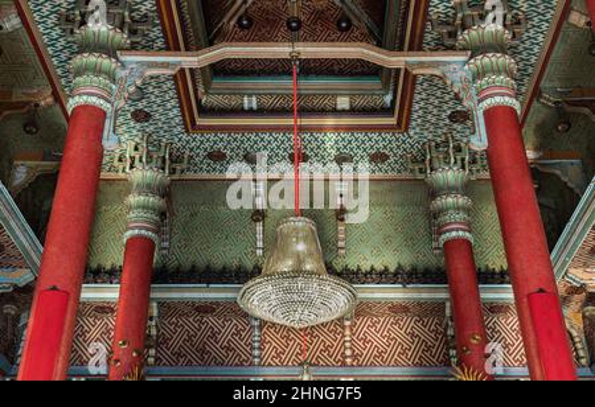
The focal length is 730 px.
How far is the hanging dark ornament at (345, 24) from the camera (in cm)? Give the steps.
Opposite edges: (344, 14), (344, 32)
Actual size ~ 24.2 cm
Apparent size = 32 - 14 = 18 px
Depth = focal length * actual size / apparent size = 730 * 24.2 / 18 = 981.4 cm
